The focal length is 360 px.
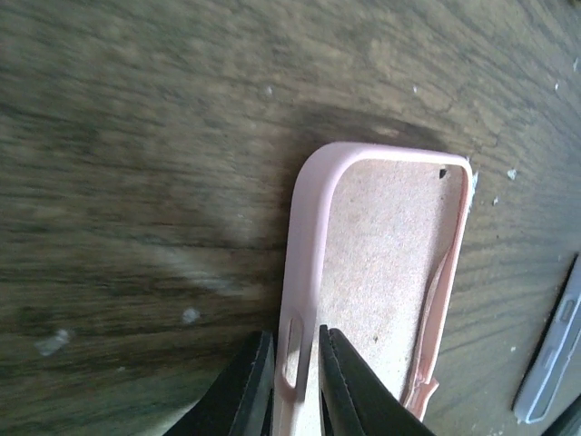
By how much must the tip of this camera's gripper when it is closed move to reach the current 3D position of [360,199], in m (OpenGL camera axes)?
(0.019, 0.041, -0.008)

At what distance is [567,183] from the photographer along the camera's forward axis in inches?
9.15

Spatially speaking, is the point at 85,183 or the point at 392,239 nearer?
the point at 85,183

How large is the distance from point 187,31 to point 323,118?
0.04 metres

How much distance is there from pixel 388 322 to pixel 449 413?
0.397 ft

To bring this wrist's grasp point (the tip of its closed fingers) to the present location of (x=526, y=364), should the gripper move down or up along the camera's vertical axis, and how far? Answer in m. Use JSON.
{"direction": "down", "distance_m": 0.083}

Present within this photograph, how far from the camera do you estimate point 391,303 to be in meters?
0.13

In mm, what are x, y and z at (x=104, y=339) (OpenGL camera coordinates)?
(-38, -23, -70)

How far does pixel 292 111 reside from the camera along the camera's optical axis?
84mm

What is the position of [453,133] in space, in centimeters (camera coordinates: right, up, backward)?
(5.8, 3.2, -13.0)

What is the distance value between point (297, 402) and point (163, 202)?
0.06 meters

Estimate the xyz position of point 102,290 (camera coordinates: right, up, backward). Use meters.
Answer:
(-0.037, -0.013, -0.067)

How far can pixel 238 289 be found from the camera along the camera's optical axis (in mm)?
87

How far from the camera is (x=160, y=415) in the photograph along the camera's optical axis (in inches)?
3.25

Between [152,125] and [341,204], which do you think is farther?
[341,204]

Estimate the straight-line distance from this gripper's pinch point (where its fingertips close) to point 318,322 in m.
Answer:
0.01

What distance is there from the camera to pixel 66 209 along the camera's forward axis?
60mm

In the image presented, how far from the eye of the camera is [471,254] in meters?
0.17

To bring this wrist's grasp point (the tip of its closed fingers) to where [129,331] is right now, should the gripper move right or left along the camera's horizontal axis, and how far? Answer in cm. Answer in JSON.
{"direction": "left", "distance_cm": 3.5}

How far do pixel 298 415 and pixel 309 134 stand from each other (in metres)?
0.07

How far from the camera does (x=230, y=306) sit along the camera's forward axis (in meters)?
0.09

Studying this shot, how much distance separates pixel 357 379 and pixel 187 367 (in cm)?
4.2

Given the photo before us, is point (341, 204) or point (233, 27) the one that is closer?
point (233, 27)

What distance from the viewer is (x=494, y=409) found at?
0.26 m
